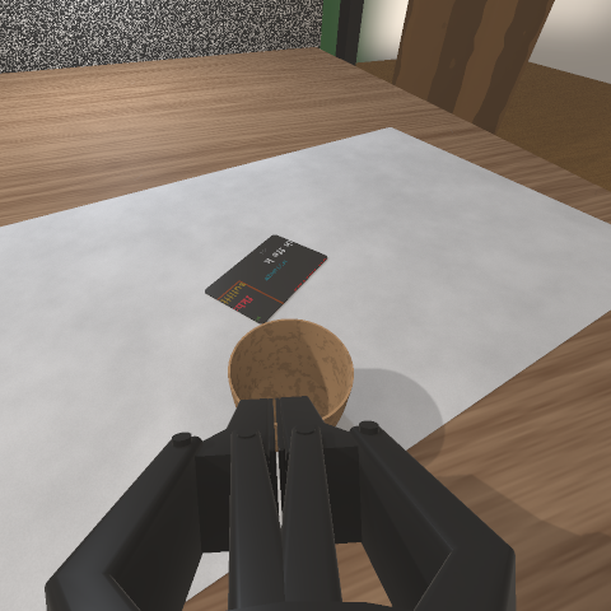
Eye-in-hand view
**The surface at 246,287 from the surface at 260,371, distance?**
3 inches

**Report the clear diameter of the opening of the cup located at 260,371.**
2 inches

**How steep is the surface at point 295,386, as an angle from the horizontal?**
0°

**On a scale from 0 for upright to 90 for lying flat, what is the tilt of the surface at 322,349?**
3°

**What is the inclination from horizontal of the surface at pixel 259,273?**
0°

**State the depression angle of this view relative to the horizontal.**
47°

